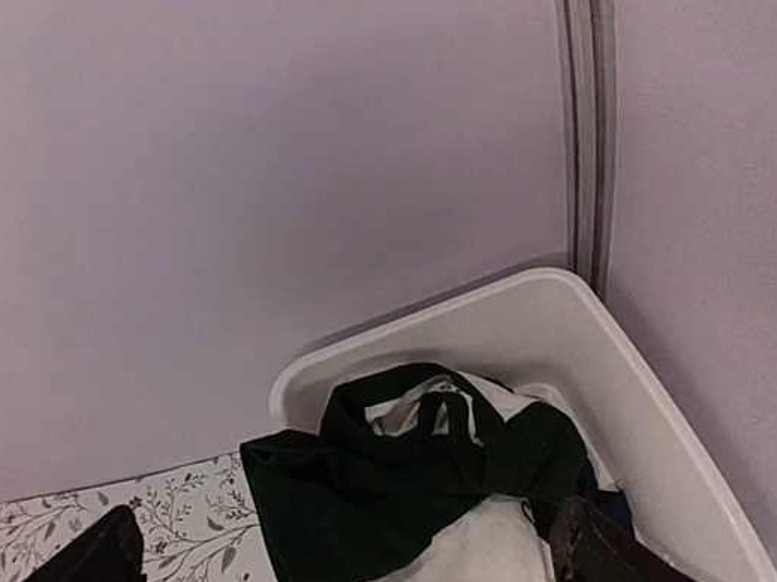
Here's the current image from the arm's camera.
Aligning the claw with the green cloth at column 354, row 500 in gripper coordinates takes 0.9 cm right and 19.5 cm down.
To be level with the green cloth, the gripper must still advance 17.3 cm.
